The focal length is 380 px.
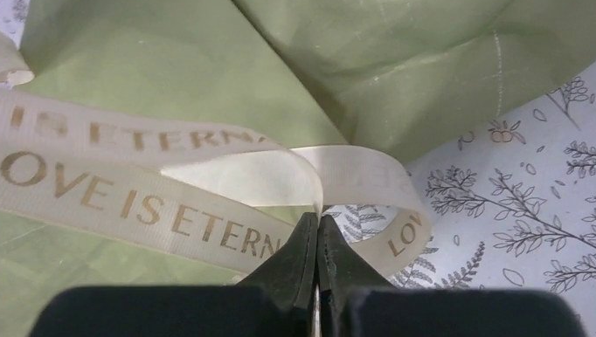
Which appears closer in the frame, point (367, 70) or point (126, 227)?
point (126, 227)

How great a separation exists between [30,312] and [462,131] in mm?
265

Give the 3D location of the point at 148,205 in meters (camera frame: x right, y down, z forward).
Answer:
(-0.047, 0.012, 0.121)

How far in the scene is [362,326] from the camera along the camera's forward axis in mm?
32

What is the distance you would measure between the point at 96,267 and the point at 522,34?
0.781 ft

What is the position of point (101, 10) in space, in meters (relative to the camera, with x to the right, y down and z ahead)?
(-0.093, -0.076, 0.186)

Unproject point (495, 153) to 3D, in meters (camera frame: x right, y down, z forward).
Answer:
(0.090, -0.007, 0.166)

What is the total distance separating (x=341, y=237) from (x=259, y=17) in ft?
0.312

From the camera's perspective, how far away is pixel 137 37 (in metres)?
0.182

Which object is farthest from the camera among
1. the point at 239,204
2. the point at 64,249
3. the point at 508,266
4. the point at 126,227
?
the point at 64,249

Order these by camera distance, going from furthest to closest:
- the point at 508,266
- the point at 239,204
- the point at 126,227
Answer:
the point at 508,266
the point at 239,204
the point at 126,227

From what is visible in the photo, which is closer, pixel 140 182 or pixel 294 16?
pixel 140 182

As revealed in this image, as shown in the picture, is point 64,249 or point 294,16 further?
point 64,249

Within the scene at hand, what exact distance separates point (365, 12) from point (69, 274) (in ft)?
0.719

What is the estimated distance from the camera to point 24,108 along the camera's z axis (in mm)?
107

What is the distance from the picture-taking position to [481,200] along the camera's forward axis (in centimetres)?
17.1

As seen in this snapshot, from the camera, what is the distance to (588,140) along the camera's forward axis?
150mm

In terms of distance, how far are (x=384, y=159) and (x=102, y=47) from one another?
14.8cm

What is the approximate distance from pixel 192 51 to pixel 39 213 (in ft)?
0.310

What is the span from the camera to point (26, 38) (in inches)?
8.69

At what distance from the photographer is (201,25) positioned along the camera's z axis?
0.540 feet

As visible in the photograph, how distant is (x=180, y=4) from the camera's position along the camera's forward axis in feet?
0.546

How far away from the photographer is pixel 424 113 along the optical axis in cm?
15.0
